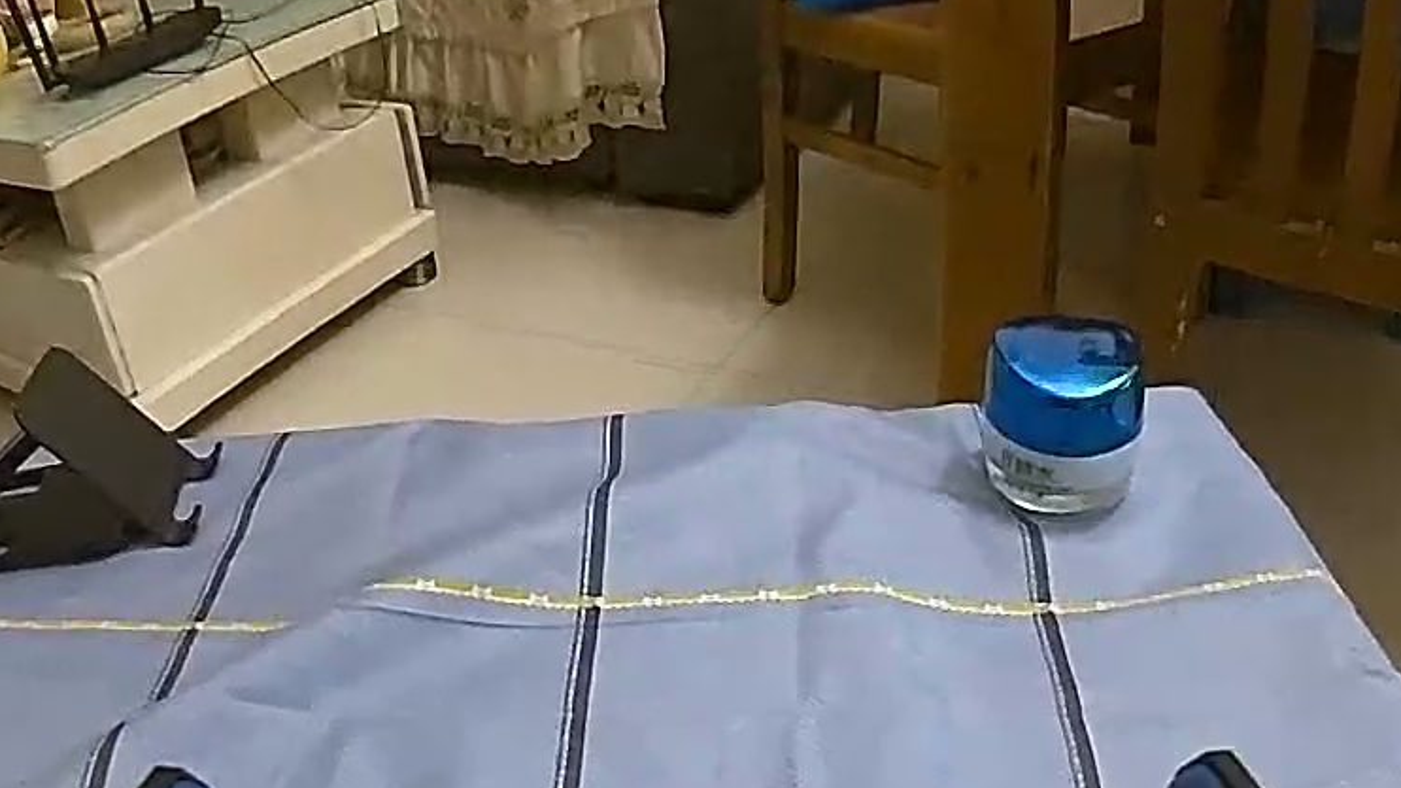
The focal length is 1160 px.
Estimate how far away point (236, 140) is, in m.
1.478
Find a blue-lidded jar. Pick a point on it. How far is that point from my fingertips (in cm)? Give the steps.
Where the fingertips would meet: at (700, 760), depth ~ 12.9 cm
Blue-lidded jar: at (1069, 395), depth ~ 41.9 cm
Ahead = object depth - fingertip depth = 41.9 - 12.9 = 29.0 cm
Right of the fingertips ~ 14.0 cm
Down from the fingertips ~ -5.3 cm
Distance = sqrt(ahead**2 + right**2 + down**2) = sqrt(29.0**2 + 14.0**2 + (-5.3)**2) = 32.6 cm
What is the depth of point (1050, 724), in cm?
35.9
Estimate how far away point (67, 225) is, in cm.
128.8
